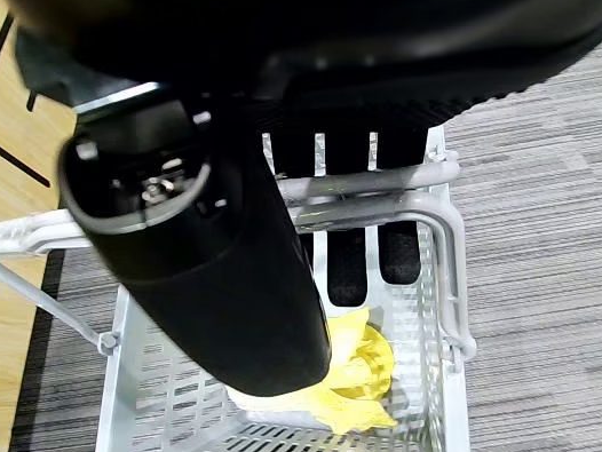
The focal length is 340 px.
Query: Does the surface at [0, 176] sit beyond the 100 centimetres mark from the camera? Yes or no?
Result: no
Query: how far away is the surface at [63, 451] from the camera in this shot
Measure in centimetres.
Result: 59.4 centimetres
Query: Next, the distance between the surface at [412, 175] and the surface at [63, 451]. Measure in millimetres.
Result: 769 millimetres
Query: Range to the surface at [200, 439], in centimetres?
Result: 33.9 centimetres
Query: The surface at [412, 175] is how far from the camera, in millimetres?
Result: 109 millimetres
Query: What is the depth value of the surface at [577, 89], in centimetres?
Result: 79.7 centimetres
